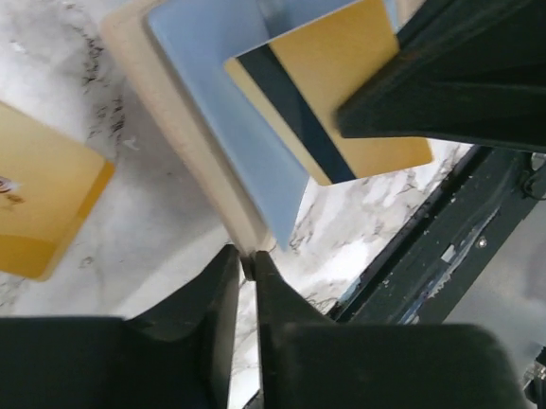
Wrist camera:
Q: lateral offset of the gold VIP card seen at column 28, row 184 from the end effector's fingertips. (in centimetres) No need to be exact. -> 7 cm left.
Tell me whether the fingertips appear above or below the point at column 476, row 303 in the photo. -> Above.
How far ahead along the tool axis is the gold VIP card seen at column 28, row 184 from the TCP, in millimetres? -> Approximately 9 mm.
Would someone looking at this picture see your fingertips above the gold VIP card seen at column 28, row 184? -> No.
